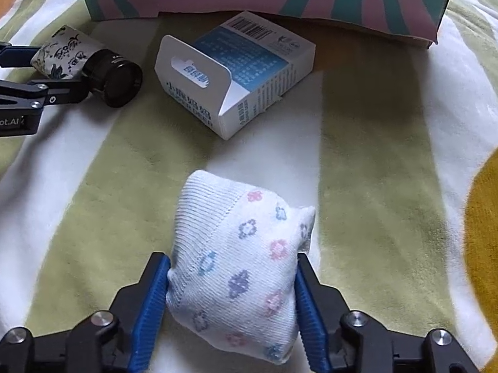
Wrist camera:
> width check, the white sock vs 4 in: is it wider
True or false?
false
